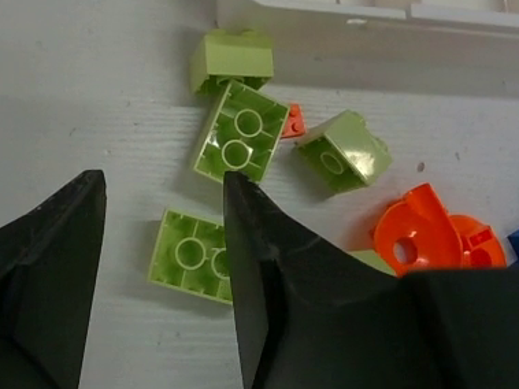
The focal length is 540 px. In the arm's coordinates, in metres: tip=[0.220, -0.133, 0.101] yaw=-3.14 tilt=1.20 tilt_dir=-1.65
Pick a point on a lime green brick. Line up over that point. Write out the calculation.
Lime green brick: pixel (191, 263)
Going straight down, the gripper lands at: (133, 225)
Error right in the picture: about 0.022 m
Error up in the picture: about -0.018 m
Picture right, in the arm's axes = (cos(yaw), sin(yaw)) = (cos(-3.14), sin(-3.14)) = (-1.000, -0.002)
Picture up, in the arm's axes = (-sin(yaw), cos(yaw)) = (0.002, -1.000)
Move = error right * picture right + error up * picture up = 0.022 * (-1.000, -0.002) + (-0.018) * (0.002, -1.000) = (-0.022, 0.018) m
Goal = tip + move = (0.220, -0.133) + (-0.022, 0.018) = (0.198, -0.115) m
Length of the move = sqrt((-0.022)^2 + 0.018^2) = 0.028 m
Lined up already (within 0.02 m)? 0.028 >= 0.02, so no
